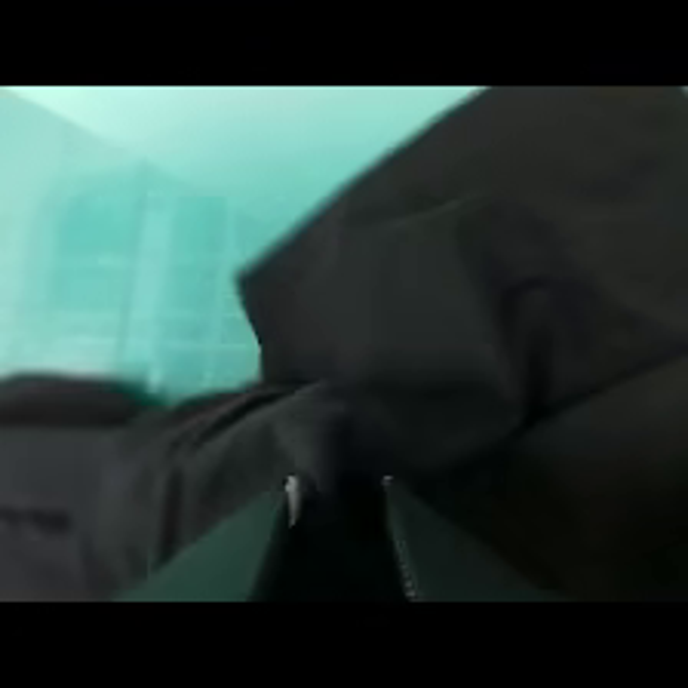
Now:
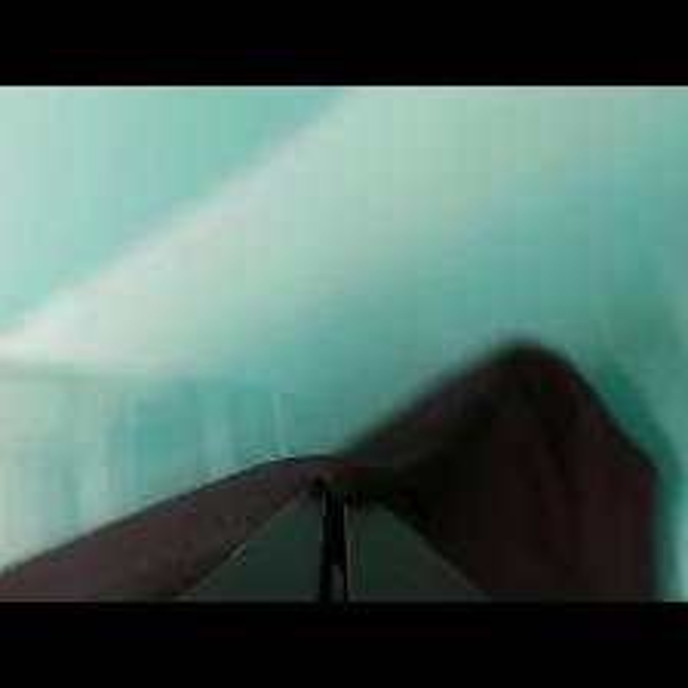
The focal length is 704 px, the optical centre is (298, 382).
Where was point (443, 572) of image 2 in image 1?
on the gripper
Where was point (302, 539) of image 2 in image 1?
on the gripper
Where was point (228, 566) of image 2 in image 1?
on the gripper
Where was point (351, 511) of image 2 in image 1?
on the gripper
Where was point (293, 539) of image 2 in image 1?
on the gripper
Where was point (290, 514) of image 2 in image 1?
on the gripper
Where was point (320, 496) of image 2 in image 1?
on the gripper
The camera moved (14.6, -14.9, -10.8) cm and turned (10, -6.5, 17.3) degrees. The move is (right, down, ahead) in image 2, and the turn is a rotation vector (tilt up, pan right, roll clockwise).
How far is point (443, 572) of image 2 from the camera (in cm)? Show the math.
In image 1: it moves with the camera, so can't triangulate
Estimated depth ≈ 13.5 cm
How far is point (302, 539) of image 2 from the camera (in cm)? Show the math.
In image 1: it moves with the camera, so can't triangulate
Estimated depth ≈ 15.2 cm
